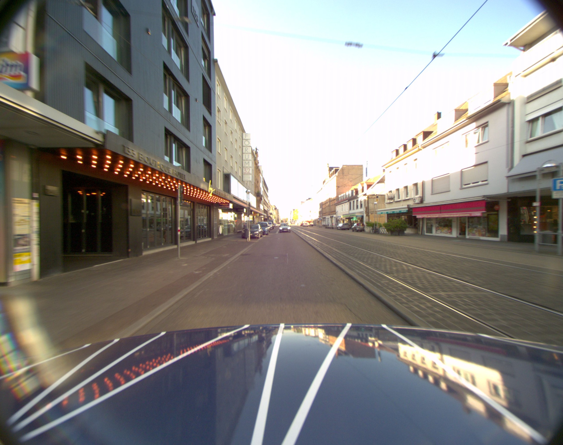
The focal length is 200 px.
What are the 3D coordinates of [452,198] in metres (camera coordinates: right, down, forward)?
(16.62, -2.54, 19.31)

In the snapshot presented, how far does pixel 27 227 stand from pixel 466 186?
27.1 m

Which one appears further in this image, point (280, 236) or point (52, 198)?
point (280, 236)

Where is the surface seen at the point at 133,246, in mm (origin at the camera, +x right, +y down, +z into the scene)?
(-6337, 903, 8410)

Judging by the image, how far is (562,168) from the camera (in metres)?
11.0

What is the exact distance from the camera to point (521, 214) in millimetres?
14002

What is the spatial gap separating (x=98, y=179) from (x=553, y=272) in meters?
15.8

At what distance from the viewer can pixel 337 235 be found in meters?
23.4

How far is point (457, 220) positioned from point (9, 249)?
2708 cm

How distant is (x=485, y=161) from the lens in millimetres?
16193

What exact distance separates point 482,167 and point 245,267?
839 inches

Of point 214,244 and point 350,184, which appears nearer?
point 214,244

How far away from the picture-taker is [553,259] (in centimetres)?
901

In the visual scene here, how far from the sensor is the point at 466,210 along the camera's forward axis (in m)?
16.3

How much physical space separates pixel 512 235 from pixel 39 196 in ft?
81.0

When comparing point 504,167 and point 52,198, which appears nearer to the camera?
point 52,198

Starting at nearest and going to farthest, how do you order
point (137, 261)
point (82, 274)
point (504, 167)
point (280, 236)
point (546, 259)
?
point (82, 274) < point (137, 261) < point (546, 259) < point (504, 167) < point (280, 236)

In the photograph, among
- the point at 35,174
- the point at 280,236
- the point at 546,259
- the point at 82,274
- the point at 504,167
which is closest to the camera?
the point at 35,174

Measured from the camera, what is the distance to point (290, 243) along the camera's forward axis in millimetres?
16050

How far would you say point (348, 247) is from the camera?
1259 cm

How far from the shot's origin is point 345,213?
52.5 meters

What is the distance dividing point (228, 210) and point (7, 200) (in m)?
18.1

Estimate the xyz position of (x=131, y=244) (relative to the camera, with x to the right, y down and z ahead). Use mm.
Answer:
(-6385, 839, 8348)
